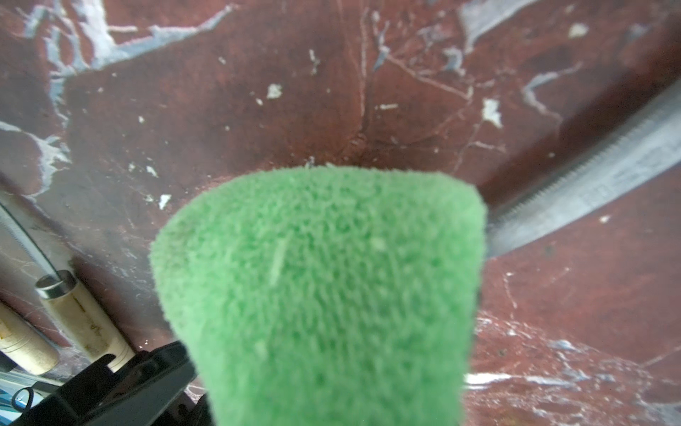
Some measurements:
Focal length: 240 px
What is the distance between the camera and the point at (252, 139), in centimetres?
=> It's about 8.8cm away.
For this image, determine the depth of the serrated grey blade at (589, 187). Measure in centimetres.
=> About 7.1cm from the camera.
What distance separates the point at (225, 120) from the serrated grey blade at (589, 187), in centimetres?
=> That's roughly 11.9cm.
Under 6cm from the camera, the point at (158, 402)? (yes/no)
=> no
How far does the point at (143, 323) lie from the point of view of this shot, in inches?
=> 7.6in, roughly.
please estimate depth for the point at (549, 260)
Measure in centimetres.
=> Depth: 9.0cm.
